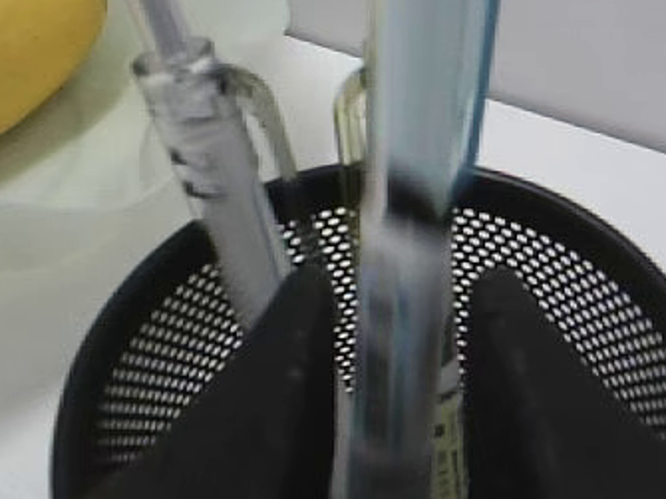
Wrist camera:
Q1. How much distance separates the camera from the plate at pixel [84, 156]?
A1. 11.5 inches

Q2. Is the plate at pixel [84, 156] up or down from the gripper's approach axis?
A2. down

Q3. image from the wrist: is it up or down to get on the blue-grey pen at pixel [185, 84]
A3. up

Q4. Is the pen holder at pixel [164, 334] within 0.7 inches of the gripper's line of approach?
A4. no

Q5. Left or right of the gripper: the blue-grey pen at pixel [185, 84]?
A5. left

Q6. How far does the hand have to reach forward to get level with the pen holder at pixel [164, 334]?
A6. 0.7 inches

